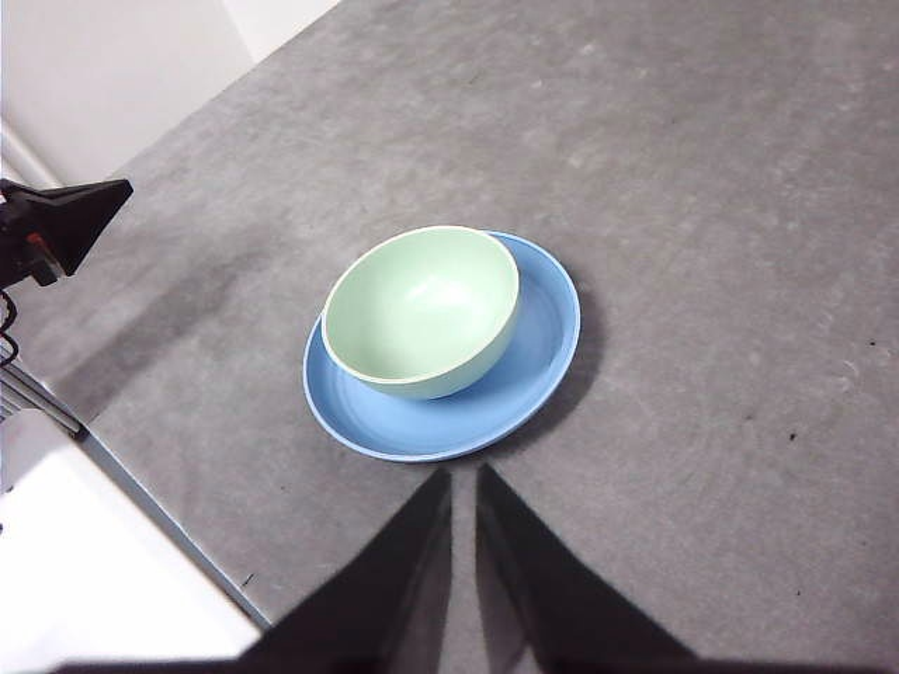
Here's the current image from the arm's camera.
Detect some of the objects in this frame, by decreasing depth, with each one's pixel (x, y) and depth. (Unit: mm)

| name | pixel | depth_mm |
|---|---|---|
| light green bowl | [426, 312] | 472 |
| blue plate | [541, 350] | 431 |

